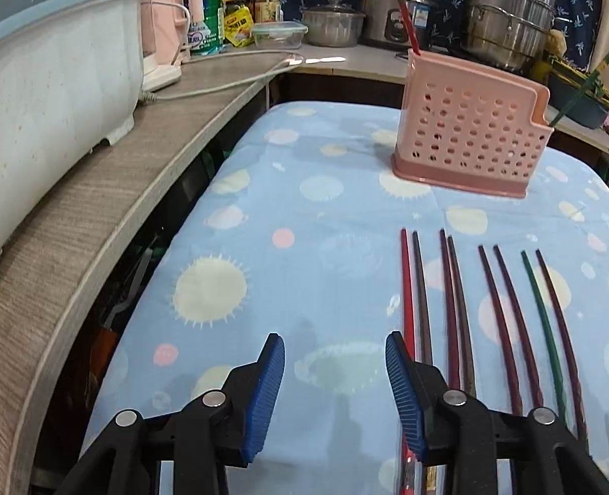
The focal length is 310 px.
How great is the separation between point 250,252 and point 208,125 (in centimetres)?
15.5

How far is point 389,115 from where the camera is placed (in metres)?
0.474

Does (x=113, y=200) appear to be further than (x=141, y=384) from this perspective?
Yes

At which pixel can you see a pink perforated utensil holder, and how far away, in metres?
(471,134), 0.284 metres

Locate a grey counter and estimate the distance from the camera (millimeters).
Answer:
(98, 214), 209 millimeters

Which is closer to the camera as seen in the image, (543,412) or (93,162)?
(543,412)

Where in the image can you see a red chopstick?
(403, 9)

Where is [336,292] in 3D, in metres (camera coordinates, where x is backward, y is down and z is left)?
(-0.236, 0.035, -0.024)

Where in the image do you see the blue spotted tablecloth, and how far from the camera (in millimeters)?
[282, 195], 318 millimeters

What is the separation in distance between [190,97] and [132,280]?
0.309 meters

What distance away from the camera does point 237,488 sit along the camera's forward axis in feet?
0.456

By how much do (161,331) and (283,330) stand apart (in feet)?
0.315

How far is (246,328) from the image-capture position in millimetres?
216

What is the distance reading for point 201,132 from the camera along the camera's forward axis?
29.5cm

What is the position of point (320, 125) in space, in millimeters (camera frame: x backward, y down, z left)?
(-436, -182, -21)

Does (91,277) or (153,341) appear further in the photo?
(153,341)

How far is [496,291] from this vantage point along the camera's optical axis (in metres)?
0.226

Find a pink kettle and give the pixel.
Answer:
(172, 9)

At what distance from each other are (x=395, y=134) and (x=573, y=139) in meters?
0.666

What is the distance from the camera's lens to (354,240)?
27.3 centimetres

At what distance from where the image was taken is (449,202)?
31.1 cm

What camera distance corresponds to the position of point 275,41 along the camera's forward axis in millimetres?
663
